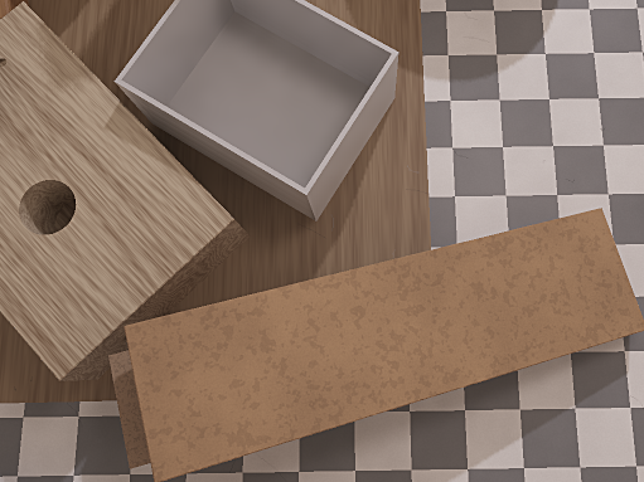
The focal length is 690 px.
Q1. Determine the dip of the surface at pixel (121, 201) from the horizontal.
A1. about 0°

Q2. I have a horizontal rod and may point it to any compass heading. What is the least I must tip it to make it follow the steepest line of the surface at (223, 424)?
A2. about 13°

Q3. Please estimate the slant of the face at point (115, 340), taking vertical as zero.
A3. about 0°

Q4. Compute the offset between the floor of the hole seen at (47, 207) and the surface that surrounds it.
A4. about 0.041 m

